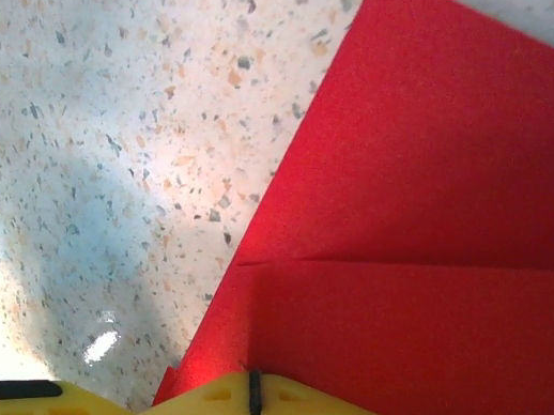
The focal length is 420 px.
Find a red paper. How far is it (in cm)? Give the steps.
Position in the image: (437, 157)
Edges: (380, 412), (492, 22)
Apparent span = √((492 − 380)² + (412 − 22)²) = 406 px
Actual span ≈ 6.2 cm
Distance from the camera = focal length × actual span ÷ apparent span = 420 × 6.2 ÷ 406 = 6.4 cm
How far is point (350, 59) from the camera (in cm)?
6.5
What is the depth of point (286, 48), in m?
0.073
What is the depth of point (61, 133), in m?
0.122
